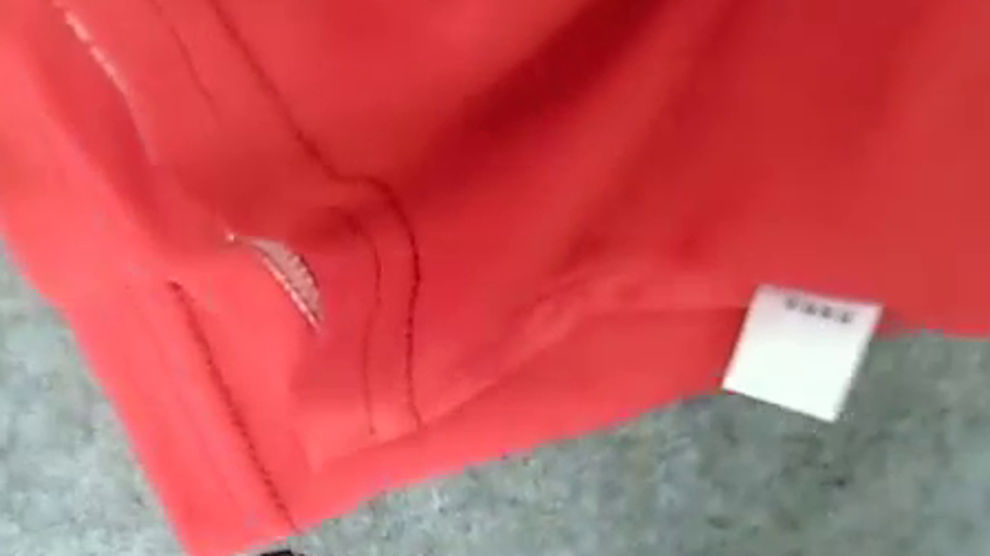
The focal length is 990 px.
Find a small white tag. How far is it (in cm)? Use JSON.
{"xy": [805, 340], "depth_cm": 15.1}
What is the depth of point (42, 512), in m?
0.170
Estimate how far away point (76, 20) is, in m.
0.131
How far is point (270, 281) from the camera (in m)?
0.149
